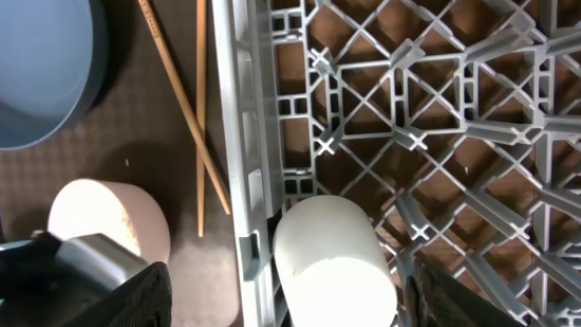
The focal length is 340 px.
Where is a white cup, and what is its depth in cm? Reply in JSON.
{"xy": [330, 259], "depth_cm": 17.8}
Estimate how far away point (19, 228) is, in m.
0.372
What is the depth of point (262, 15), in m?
0.256
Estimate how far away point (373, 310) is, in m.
0.182
